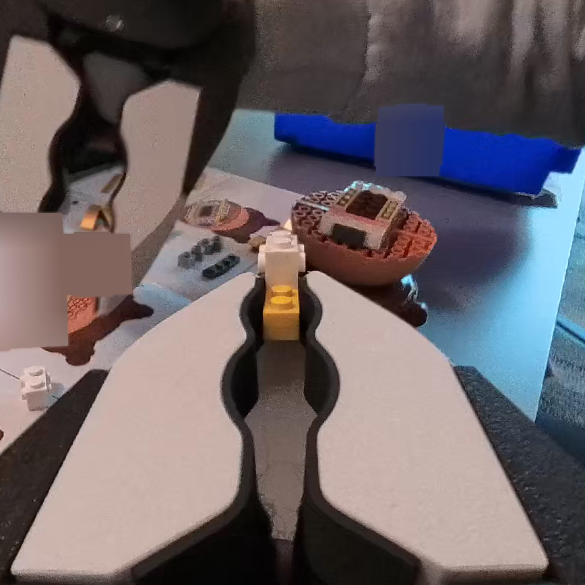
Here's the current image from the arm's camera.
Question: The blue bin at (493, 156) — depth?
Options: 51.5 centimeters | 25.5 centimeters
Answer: 51.5 centimeters

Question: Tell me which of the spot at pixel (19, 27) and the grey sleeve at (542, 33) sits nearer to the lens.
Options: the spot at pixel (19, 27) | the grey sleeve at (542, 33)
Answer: the spot at pixel (19, 27)

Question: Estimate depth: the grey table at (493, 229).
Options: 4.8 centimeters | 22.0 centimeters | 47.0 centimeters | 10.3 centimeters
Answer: 47.0 centimeters

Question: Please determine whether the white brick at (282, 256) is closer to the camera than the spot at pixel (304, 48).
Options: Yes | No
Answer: Yes

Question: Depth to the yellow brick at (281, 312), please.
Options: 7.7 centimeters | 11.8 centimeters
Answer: 11.8 centimeters

